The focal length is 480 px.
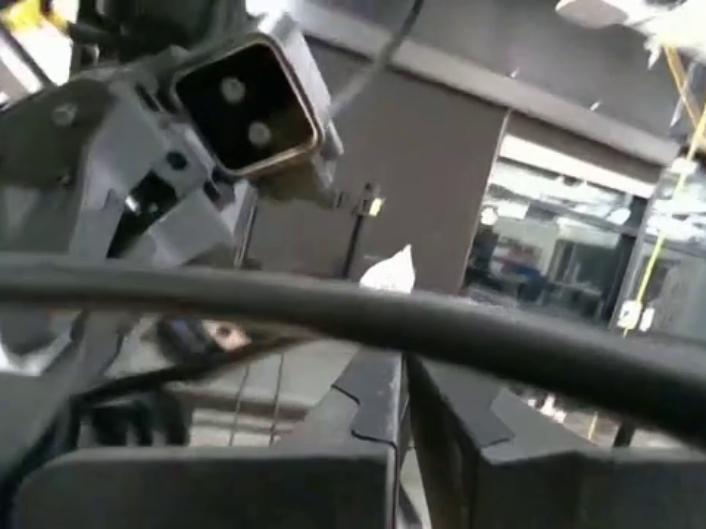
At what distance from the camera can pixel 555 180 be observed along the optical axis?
3.62 m

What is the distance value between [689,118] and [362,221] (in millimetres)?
3657

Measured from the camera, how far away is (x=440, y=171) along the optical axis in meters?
3.45

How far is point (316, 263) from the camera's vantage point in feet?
10.29

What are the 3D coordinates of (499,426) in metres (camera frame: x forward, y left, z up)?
(0.063, -0.020, -0.022)

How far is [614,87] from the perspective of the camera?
11.524 ft

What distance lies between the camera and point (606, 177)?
12.037ft

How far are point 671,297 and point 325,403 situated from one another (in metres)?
4.86

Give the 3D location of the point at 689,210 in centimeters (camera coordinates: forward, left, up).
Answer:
(384.5, -277.7, 44.3)

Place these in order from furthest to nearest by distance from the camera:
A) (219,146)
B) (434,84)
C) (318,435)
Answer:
(434,84), (219,146), (318,435)

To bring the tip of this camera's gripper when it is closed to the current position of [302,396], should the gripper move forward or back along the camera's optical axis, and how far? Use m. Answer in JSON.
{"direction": "forward", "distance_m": 0.697}

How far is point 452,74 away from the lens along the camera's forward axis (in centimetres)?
332.6

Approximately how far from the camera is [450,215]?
11.510 ft

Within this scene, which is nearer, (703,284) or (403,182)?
(403,182)

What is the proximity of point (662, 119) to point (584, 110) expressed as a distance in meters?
0.67

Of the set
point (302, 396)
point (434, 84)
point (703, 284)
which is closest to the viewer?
point (302, 396)

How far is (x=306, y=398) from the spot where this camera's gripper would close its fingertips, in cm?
72.5

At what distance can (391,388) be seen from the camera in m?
0.07

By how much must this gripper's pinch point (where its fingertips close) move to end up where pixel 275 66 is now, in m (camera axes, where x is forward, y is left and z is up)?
(0.049, 0.038, 0.084)

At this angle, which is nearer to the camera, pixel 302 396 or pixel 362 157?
pixel 302 396

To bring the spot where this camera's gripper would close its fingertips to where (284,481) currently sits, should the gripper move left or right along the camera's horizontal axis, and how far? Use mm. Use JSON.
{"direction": "left", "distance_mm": 18}

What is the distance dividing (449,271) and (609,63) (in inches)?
76.68

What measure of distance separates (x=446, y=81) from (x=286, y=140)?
11.352 ft

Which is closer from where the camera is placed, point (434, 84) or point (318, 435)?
point (318, 435)

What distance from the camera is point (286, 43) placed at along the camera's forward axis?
0.16m

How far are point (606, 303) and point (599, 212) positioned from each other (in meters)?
0.76

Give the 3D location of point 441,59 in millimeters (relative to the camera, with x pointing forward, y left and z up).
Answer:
(3295, -622, 1430)
